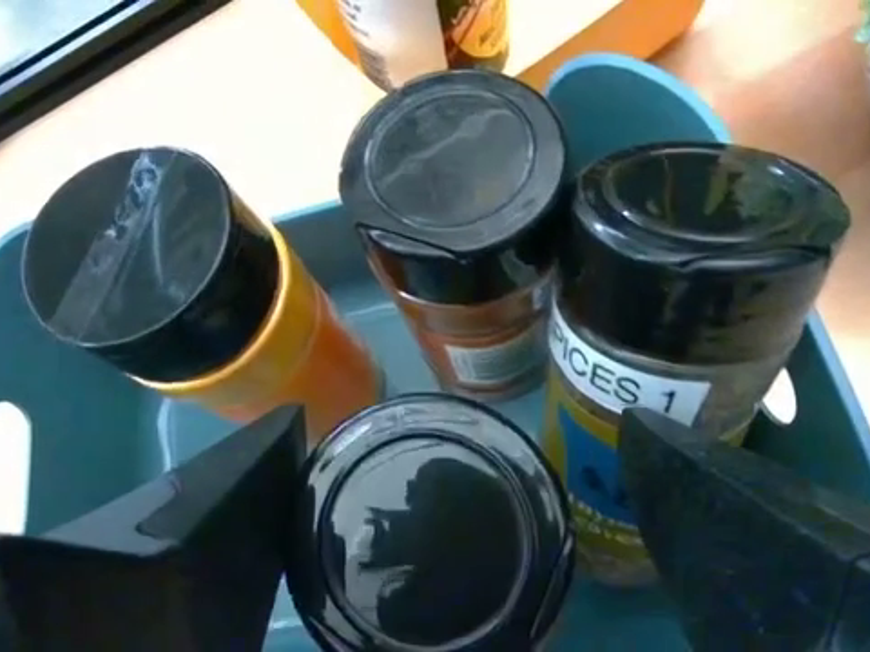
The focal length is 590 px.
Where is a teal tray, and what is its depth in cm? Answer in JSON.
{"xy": [113, 433], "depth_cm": 20.8}
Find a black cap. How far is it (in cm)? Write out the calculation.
Location: (432, 562)
Endpoints: (296, 523), (570, 523)
Apparent size = 570 − 296 = 274 px
Real size ≈ 4.1 cm
Depth = focal length × real size / apparent size = 590 × 4.1 / 274 = 8.8 cm
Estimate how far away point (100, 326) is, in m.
0.11
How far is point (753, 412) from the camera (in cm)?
11.3
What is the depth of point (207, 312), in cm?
11.2
